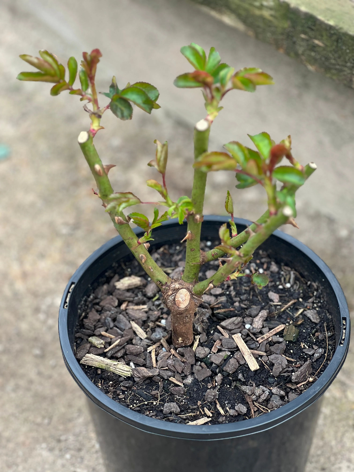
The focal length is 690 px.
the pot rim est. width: 10.1 in
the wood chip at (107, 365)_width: 0.5 in
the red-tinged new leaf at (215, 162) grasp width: 0.6 in
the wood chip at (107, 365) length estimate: 2.0 in
